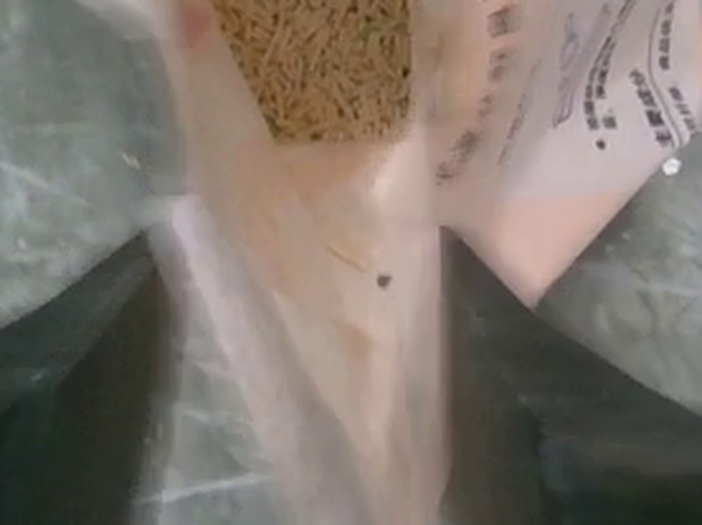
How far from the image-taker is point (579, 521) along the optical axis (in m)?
0.063

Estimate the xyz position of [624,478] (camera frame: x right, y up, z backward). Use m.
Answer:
(0.016, -0.013, -0.062)

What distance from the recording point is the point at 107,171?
1.054 ft

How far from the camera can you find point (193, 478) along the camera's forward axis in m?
0.306

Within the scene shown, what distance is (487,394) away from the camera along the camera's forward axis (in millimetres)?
98

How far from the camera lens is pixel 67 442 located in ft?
0.318

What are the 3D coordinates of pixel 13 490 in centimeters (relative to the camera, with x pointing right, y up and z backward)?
(-2.7, -1.8, -8.2)

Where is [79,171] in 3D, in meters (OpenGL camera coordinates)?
(-0.089, 0.030, -0.323)

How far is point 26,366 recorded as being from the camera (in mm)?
92

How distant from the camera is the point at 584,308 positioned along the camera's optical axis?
29.3 cm

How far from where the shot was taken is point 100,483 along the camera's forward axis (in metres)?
0.110

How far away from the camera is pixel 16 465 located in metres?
0.083
